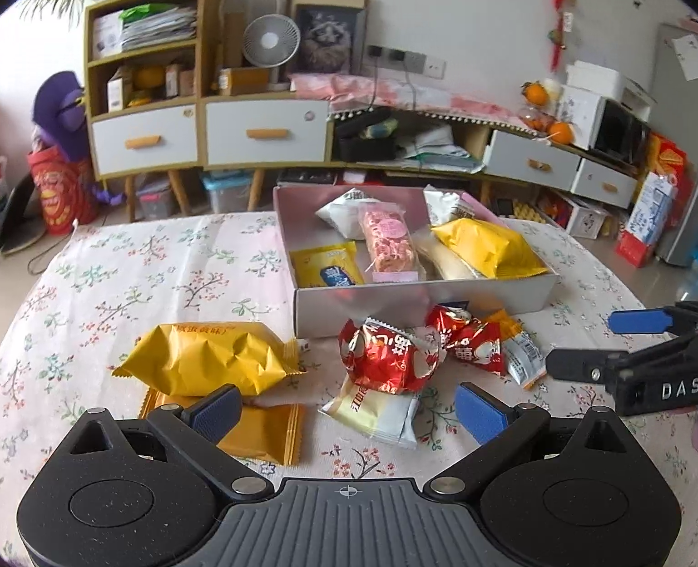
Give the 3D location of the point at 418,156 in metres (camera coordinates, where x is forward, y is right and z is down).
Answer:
(1.046, 0.225, -0.420)

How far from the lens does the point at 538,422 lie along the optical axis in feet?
0.261

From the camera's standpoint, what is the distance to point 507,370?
0.774 ft

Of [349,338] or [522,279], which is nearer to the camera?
[349,338]

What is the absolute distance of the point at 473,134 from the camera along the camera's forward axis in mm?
1085

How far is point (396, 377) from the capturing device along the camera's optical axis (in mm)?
192

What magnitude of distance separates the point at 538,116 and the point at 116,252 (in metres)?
1.541

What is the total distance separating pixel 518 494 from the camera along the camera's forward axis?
0.050m

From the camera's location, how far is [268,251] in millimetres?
349

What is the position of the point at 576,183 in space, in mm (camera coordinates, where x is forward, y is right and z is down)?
(1155, 958, -439)

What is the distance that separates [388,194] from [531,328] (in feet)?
0.758

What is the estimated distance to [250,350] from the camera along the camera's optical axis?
18.2cm

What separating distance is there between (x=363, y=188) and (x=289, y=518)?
1.253 ft

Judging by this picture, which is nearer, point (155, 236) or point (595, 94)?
point (155, 236)

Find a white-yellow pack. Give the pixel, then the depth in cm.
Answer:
(377, 413), 19.2 cm

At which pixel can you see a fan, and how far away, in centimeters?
(270, 41), 84.0 centimeters

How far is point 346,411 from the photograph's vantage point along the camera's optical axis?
0.644ft

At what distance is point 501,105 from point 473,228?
50.42 inches

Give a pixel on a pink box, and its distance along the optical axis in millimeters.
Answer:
(422, 300), 252 millimeters

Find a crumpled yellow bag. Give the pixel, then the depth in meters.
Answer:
[204, 359], 0.178 meters

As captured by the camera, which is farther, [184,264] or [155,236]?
[155,236]

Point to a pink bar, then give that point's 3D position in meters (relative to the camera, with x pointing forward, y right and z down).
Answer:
[388,241], at (0.300, 0.035, -0.038)

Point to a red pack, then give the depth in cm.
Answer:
[386, 359], 19.6 cm
